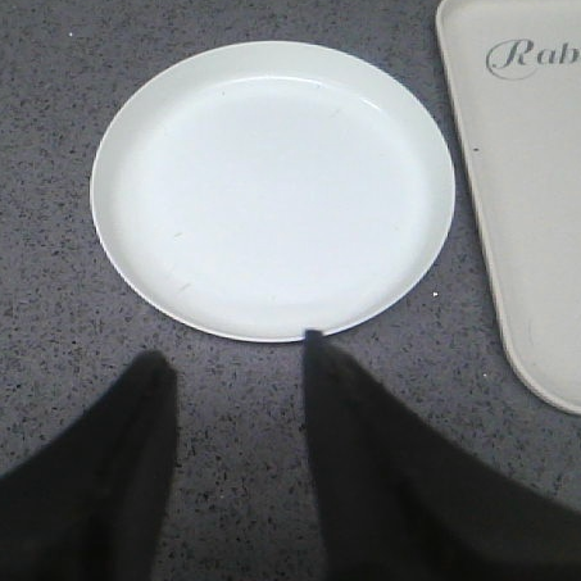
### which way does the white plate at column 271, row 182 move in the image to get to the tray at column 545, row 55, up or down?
Up

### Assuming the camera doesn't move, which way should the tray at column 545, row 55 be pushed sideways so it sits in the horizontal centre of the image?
Left

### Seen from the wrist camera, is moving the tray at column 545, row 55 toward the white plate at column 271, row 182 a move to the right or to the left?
Left

